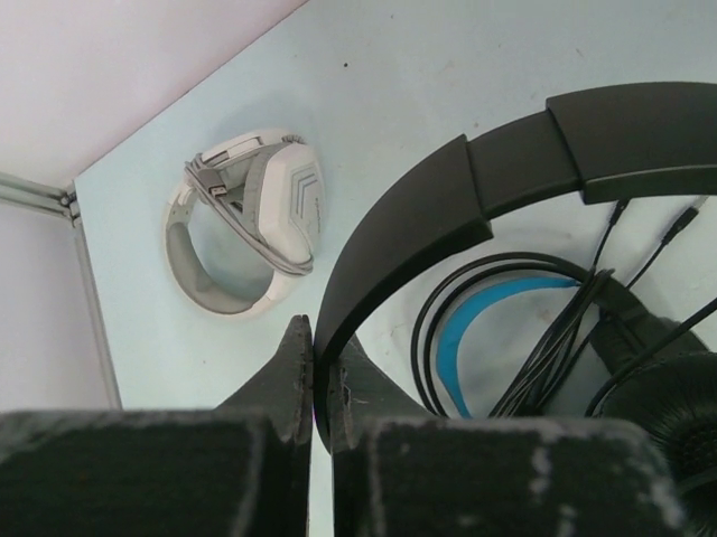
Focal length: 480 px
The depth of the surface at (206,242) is 22.5 inches.
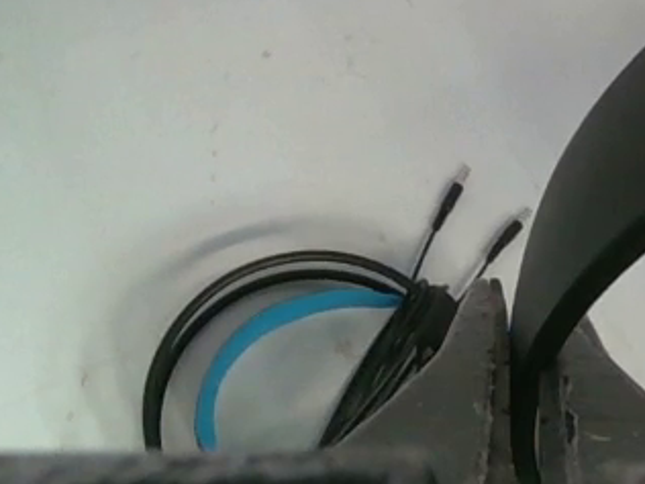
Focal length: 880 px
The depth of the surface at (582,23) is 24.0 inches.
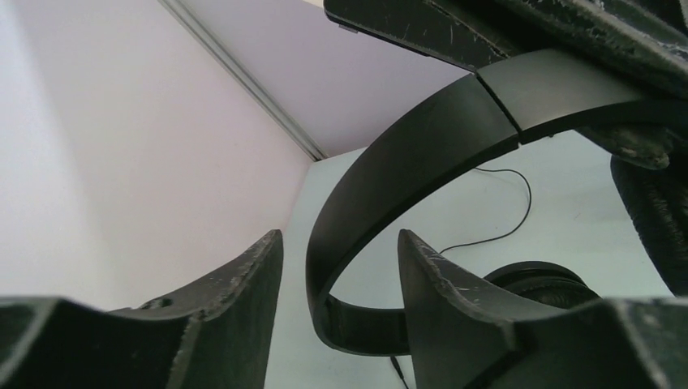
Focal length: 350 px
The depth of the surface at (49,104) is 21.5 inches.
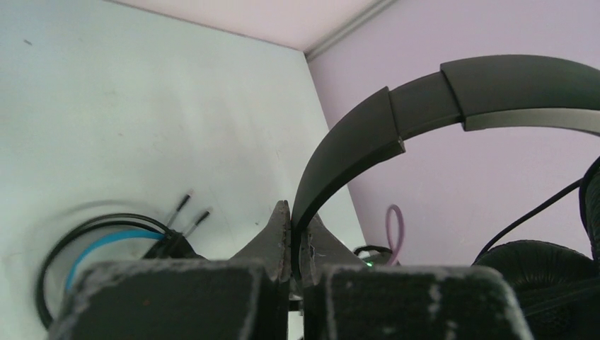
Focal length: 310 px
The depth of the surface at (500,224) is 28.0 inches.
